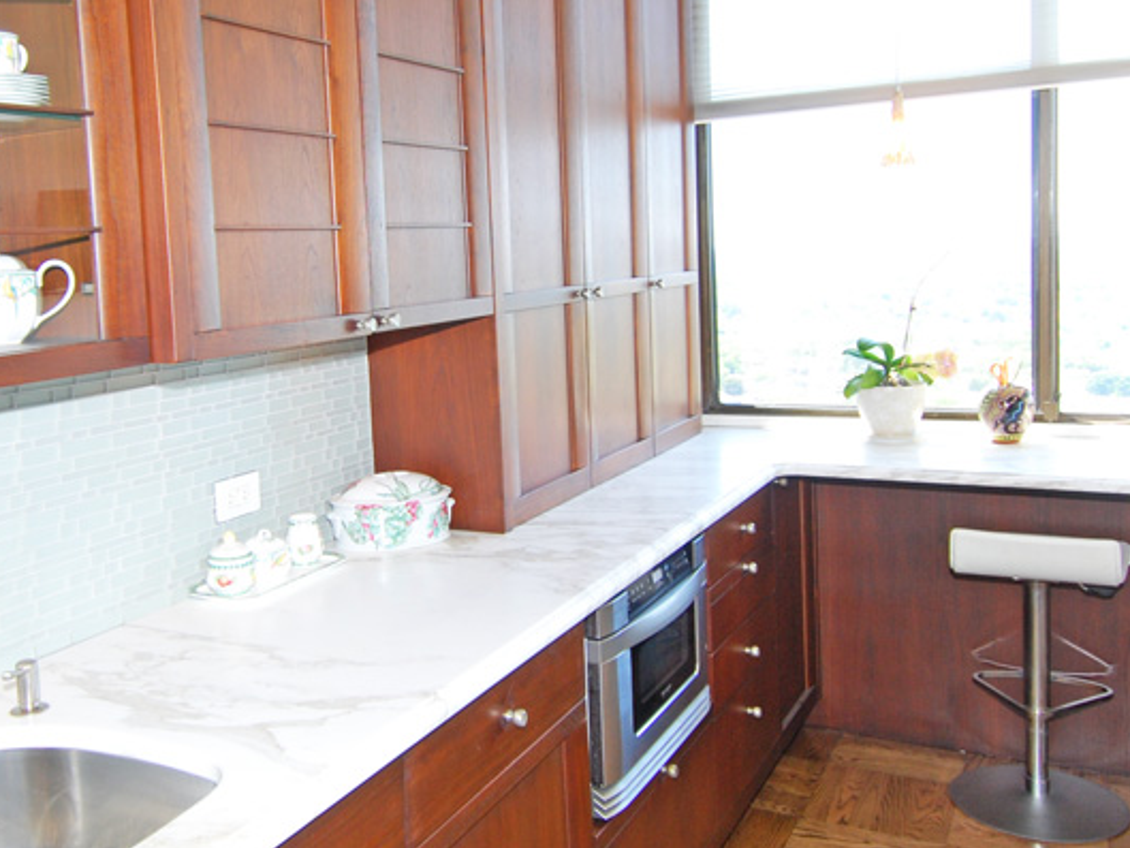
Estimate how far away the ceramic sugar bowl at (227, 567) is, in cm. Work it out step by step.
Opposite edges: (226, 529), (226, 597)
True size: about 11.8 cm
Apparent size = 597 - 529 = 68 px
Focal length: about 1140 px
Depth = focal length * true size / apparent size = 1140 * 11.8 / 68 = 197.8 cm
